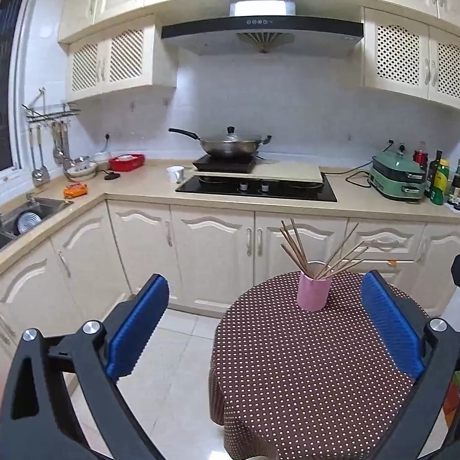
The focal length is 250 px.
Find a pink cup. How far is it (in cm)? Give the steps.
Location: (314, 291)
Endpoints: (297, 290), (328, 296)
Span in pixels = √((328 - 297)² + (296 - 290)²) = 32 px
Physical span ≈ 7.7 cm
Depth = focal length × physical span / span in pixels = 250 × 7.7 / 32 = 60.2 cm
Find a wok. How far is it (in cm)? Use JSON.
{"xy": [229, 145], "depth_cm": 114.6}
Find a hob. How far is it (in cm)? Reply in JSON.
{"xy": [259, 188], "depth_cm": 114.5}
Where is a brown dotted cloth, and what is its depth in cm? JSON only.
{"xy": [304, 380], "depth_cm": 39.7}
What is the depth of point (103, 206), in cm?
108.6
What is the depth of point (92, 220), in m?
1.01
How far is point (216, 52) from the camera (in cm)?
127.6
